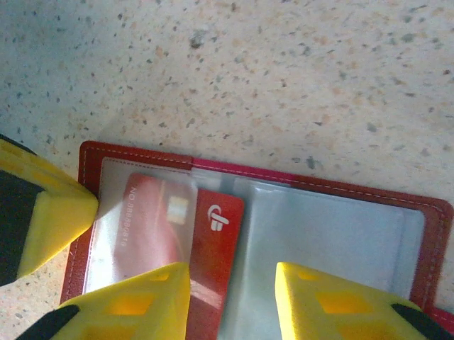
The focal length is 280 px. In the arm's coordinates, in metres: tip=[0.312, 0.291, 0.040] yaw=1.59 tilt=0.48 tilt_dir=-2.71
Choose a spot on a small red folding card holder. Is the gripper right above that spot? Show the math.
Small red folding card holder: pixel (437, 210)
Where the gripper would land: (242, 256)
Error right in the picture ≈ 0.073 m
Error up in the picture ≈ 0.020 m
Picture right, in the arm's axes = (cos(yaw), sin(yaw)) = (cos(1.59), sin(1.59)) = (-0.019, 1.000)
Picture up, in the arm's axes = (-sin(yaw), cos(yaw)) = (-1.000, -0.019)
Move = error right · picture right + error up · picture up = 0.073 · (-0.019, 1.000) + 0.020 · (-1.000, -0.019) = (-0.021, 0.073) m
New position = tip + move = (0.312, 0.291) + (-0.021, 0.073) = (0.291, 0.364) m
Distance to move = √((-0.021)² + 0.073²) = 0.076 m
Lined up (within 0.02 m)? 0.076 ≥ 0.02, so no
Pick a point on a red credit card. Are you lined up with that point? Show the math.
Red credit card: pixel (220, 210)
Where the gripper would land: (242, 256)
Error right in the picture ≈ -0.010 m
Error up in the picture ≈ 0.018 m
Picture right, in the arm's axes = (cos(yaw), sin(yaw)) = (cos(1.59), sin(1.59)) = (-0.019, 1.000)
Picture up, in the arm's axes = (-sin(yaw), cos(yaw)) = (-1.000, -0.019)
Move = error right · picture right + error up · picture up = -0.010 · (-0.019, 1.000) + 0.018 · (-1.000, -0.019) = (-0.018, -0.010) m
New position = tip + move = (0.312, 0.291) + (-0.018, -0.010) = (0.294, 0.281) m
Distance to move = √((-0.018)² + (-0.010)²) = 0.021 m
Lined up (within 0.02 m)? 0.021 ≥ 0.02, so no
